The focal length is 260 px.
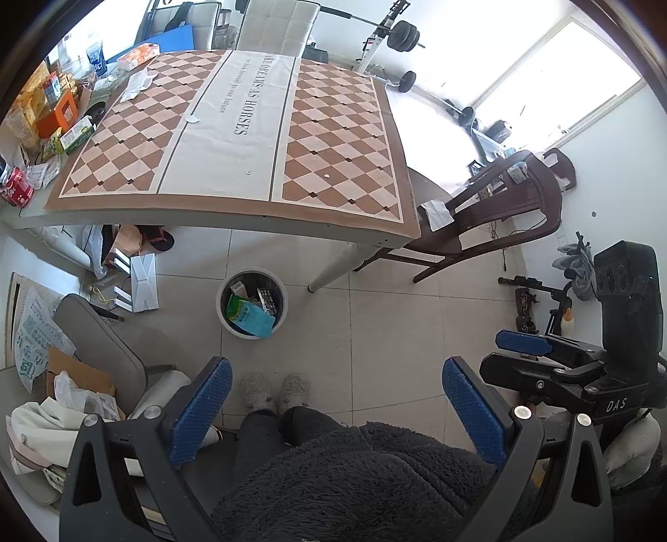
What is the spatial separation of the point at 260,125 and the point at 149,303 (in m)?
0.892

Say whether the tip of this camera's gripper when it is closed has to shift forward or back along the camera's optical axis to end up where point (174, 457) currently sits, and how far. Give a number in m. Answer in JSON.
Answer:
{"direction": "back", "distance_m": 0.076}

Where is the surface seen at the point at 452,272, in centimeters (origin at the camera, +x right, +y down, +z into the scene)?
(77.8, -8.0, 158.5)

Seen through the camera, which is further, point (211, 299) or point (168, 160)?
point (211, 299)

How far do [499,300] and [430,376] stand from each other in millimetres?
943

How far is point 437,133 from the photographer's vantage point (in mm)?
2139

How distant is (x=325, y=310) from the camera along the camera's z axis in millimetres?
1212

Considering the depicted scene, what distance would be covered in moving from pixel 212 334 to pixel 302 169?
82.9cm

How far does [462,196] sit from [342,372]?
1.057 m

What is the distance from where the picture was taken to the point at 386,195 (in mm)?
553

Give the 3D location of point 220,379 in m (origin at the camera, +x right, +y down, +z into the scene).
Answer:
(-0.050, 0.041, 0.097)

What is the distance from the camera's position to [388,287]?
1.368 meters

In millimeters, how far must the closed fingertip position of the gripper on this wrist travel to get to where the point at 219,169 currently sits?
458

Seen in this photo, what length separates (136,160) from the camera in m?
0.366

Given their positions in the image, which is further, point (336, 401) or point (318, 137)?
point (336, 401)

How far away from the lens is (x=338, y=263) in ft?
2.755

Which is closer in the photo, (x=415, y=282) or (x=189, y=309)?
(x=189, y=309)

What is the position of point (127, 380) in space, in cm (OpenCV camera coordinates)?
(-56.9, 26.3, 48.2)

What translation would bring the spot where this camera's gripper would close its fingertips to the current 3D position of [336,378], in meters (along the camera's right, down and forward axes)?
(-0.002, 0.405, 1.007)

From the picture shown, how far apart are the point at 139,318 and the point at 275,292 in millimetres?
672

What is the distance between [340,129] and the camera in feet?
1.860

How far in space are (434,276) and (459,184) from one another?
42.48 inches

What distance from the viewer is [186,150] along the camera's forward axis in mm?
414

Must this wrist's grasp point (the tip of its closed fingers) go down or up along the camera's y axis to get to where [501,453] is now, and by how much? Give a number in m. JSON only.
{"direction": "down", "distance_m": 0.021}

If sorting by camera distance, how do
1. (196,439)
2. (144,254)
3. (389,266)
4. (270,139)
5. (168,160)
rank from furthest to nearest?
1. (389,266)
2. (144,254)
3. (270,139)
4. (168,160)
5. (196,439)

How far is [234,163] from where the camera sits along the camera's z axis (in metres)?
0.445

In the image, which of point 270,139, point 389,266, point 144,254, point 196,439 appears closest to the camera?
point 196,439
